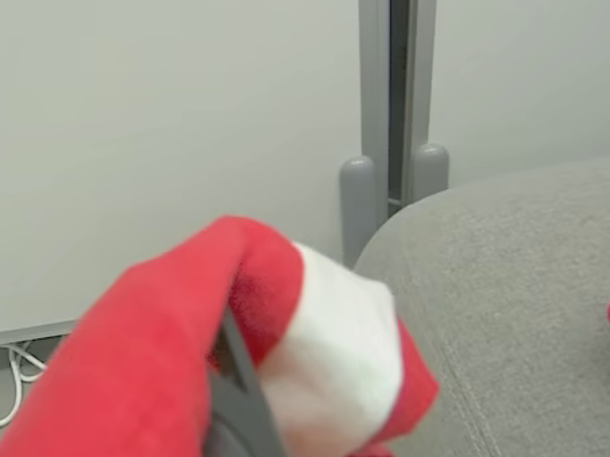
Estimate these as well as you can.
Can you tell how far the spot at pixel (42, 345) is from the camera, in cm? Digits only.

84.6

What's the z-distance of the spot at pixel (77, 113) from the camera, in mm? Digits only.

659

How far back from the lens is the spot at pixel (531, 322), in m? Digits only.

0.353

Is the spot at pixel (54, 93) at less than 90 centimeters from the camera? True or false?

True

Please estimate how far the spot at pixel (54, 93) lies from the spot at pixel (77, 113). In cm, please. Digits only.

3.1

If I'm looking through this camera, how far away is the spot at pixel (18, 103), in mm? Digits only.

639

